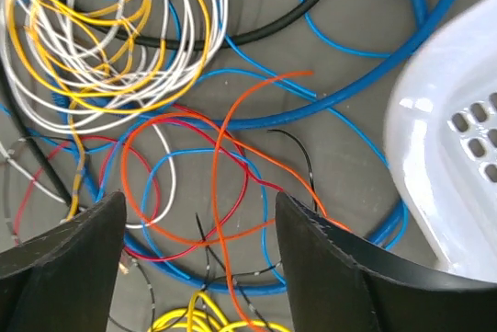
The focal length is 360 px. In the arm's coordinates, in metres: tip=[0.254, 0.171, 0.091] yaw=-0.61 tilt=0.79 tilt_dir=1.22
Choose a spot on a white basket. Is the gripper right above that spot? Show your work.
White basket: at (453, 219)
Spot straight below the gripper: (234, 169)
Gap right in the image ≈ 0.084 m
Gap up in the image ≈ 0.006 m, ignoring height (the point only appears below the landing spot because of the viewpoint)
Image right, in the arm's axes = (cos(yaw), sin(yaw)) = (cos(-0.61), sin(-0.61)) = (0.820, -0.573)
Image up, in the arm's axes = (-sin(yaw), cos(yaw)) = (0.573, 0.820)
Move = gap right × image right + gap up × image up = 0.084 × (0.820, -0.573) + 0.006 × (0.573, 0.820) = (0.072, -0.043) m
New position = tip + move = (0.254, 0.171) + (0.072, -0.043) = (0.326, 0.128) m
Distance to move = √(0.072² + (-0.043)²) = 0.084 m
Lined up (within 0.02 m)? 0.084 ≥ 0.02, so no
